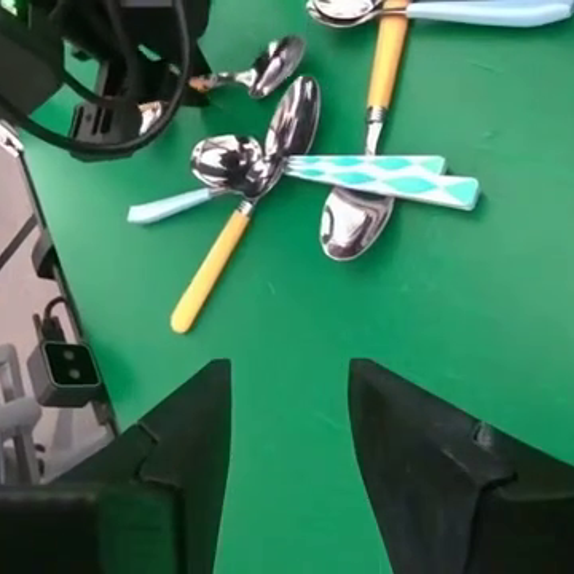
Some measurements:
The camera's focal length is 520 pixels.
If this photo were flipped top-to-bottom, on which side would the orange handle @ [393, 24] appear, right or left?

right

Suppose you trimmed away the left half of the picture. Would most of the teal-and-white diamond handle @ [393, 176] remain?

yes

